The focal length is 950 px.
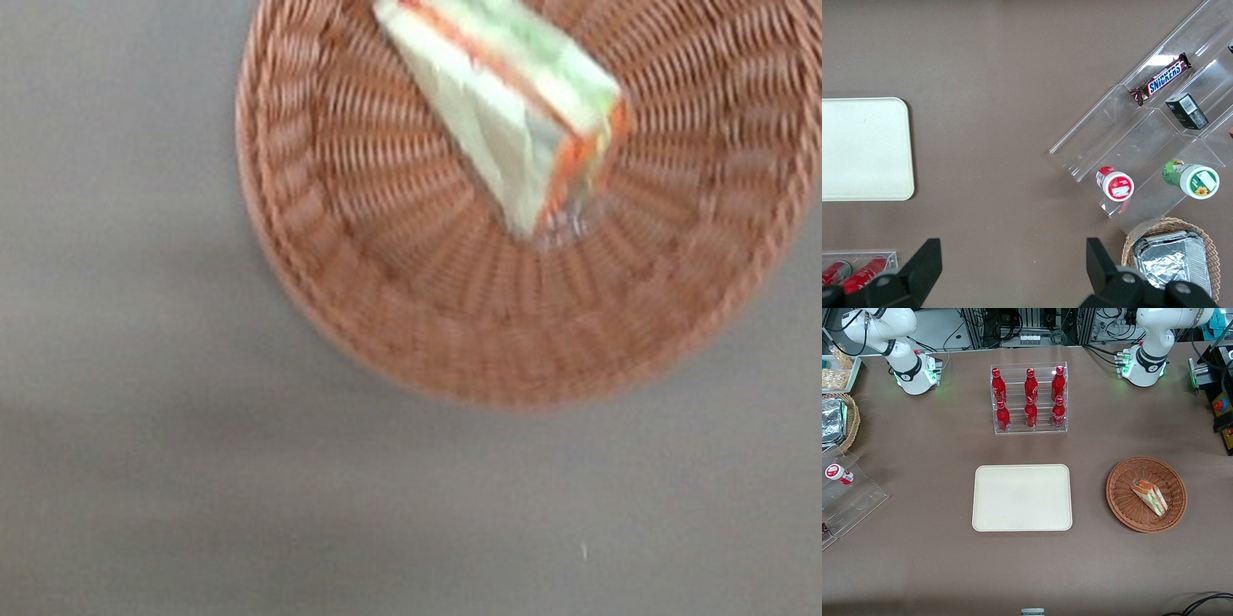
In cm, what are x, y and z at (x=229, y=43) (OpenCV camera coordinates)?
(-9.9, -14.2, 52.0)

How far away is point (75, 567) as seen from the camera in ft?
1.965

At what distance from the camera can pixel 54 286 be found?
0.550 meters

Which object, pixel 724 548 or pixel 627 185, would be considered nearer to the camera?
pixel 627 185

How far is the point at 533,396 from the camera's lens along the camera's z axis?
0.520 metres

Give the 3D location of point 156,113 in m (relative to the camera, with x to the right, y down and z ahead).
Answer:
(-0.142, -0.107, 0.528)

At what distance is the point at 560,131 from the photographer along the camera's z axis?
408 mm

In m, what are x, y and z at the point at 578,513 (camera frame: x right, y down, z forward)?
(0.105, 0.131, 0.603)

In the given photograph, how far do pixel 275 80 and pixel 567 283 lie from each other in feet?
0.647

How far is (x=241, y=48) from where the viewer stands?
0.520m

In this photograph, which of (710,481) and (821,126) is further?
(710,481)

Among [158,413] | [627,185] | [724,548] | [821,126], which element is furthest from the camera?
[724,548]

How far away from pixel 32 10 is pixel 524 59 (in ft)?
0.879

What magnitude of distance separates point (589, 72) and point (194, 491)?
346mm

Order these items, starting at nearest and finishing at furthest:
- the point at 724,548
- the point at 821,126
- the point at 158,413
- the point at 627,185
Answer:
the point at 821,126 → the point at 627,185 → the point at 158,413 → the point at 724,548

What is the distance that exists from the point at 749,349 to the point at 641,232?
105mm

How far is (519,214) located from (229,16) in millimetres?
188

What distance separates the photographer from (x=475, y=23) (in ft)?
1.503

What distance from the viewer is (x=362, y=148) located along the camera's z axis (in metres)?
0.524

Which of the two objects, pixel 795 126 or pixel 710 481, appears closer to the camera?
pixel 795 126

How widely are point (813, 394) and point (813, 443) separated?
0.107 feet

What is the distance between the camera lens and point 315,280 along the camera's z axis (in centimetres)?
50.8

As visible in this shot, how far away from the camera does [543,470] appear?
23.37 inches
